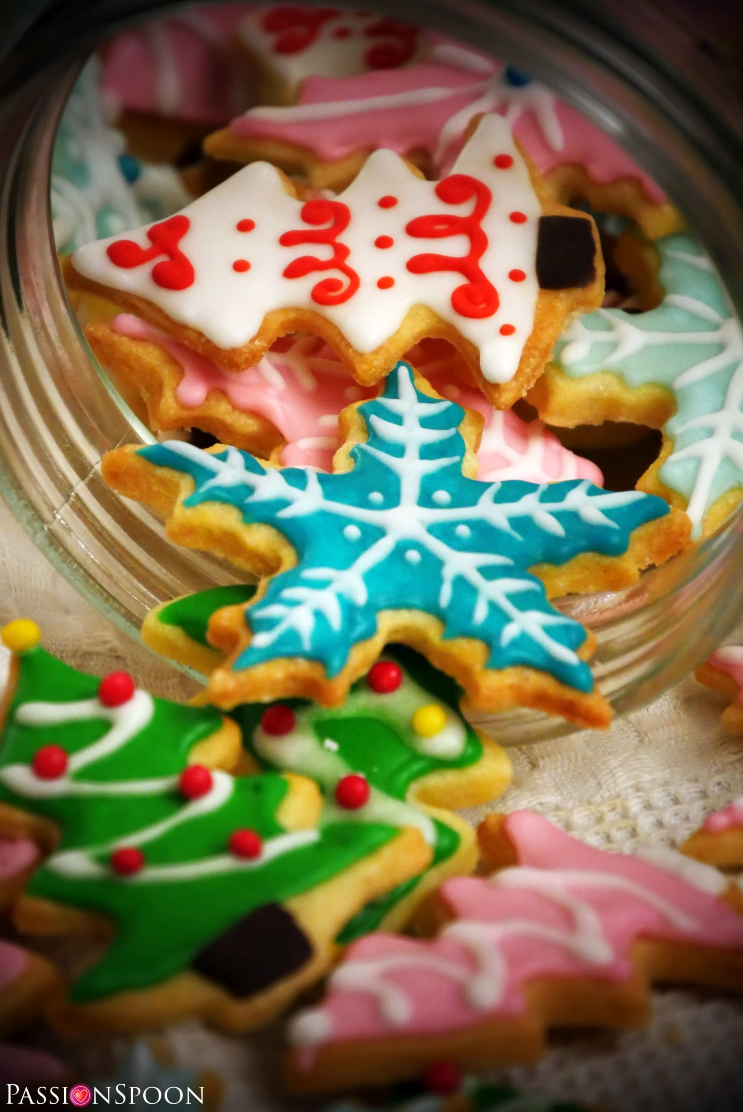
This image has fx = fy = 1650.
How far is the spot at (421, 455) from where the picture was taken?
Roughly 22.3cm.

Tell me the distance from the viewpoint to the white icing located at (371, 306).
Roughly 23.4cm.

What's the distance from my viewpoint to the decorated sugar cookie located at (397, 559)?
Roughly 21.2cm.

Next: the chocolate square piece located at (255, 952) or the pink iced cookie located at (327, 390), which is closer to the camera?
The chocolate square piece.

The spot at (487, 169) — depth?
Roughly 24.5cm.

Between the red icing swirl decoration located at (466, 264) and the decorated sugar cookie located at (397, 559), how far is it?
Roughly 5.0cm.

